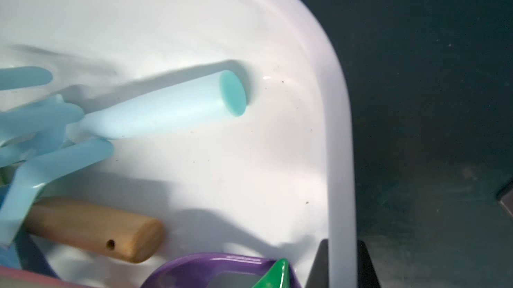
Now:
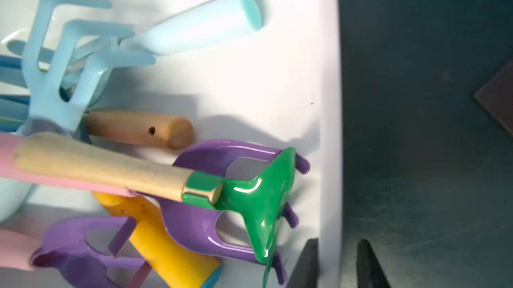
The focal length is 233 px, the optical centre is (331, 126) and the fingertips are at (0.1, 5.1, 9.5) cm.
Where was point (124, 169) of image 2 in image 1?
out of view
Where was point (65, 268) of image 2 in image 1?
out of view
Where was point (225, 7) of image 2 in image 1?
[200, 92]
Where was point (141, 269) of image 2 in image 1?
out of view
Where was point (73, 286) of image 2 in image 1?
out of view
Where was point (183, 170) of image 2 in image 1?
out of view
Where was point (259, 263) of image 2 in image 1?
out of view
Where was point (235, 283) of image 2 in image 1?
out of view
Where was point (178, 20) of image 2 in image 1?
[141, 100]
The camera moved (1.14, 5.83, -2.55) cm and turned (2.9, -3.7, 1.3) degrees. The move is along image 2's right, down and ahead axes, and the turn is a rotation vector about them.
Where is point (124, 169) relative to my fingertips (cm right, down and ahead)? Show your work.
Same point in image 1: out of view, so can't triangulate
Estimated depth ≈ 11.5 cm
Right of the camera = (x - centre x) * depth / focal length = (124 - 331) * 11.5 / 233 = -10.2 cm
Down from the camera = (y - centre y) * depth / focal length = (169 - 126) * 11.5 / 233 = 2.1 cm
From the fingertips = (right, down, depth) - fingertips = (-10.2, 2.1, 11.5) - (0.1, 5.1, 9.5) = (-10.3, -3.0, 2.0) cm
Between the fingers? no
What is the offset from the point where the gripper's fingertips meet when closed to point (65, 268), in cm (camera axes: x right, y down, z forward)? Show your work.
Same point in image 1: out of view, so can't triangulate
Estimated depth ≈ 14.5 cm
Right of the camera ≈ -16.5 cm
Down from the camera ≈ 8.3 cm
From the fingertips = (right, down, depth) - fingertips = (-16.5, 8.3, 14.5) - (0.1, 5.1, 9.5) = (-16.6, 3.2, 5.0) cm
Between the fingers? no
